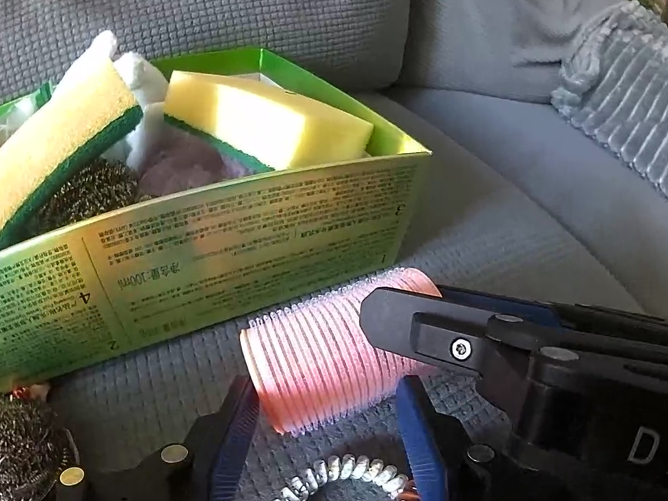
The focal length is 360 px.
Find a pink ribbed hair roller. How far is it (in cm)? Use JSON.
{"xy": [313, 366], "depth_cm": 10.9}
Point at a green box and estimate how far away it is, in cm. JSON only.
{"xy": [98, 289], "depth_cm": 10.3}
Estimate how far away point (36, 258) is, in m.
0.082
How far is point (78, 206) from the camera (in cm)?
12.2
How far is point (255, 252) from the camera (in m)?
0.130
